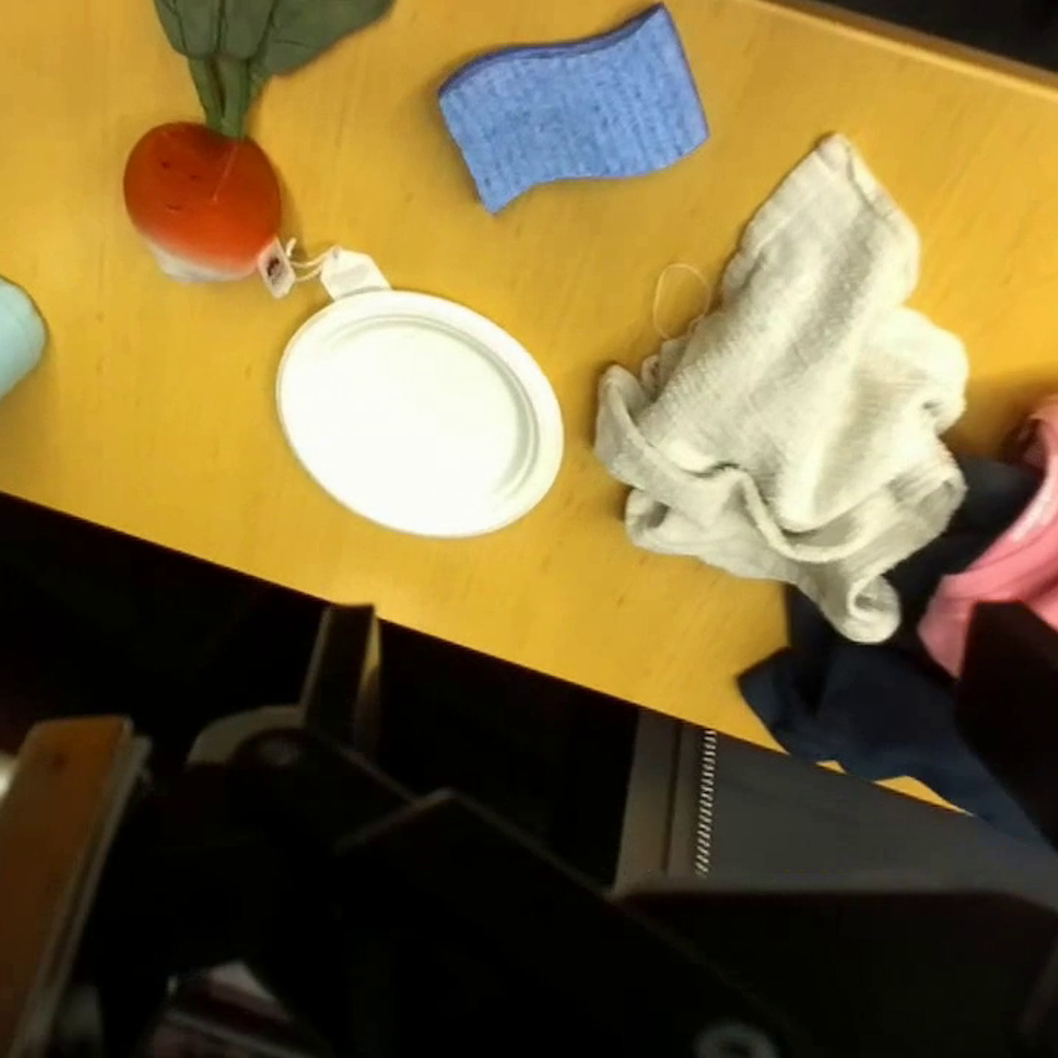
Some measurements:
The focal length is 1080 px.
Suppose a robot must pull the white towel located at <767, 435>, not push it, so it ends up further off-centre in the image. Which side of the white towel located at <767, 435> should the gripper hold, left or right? Right
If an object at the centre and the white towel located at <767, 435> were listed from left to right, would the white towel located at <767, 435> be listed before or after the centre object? After
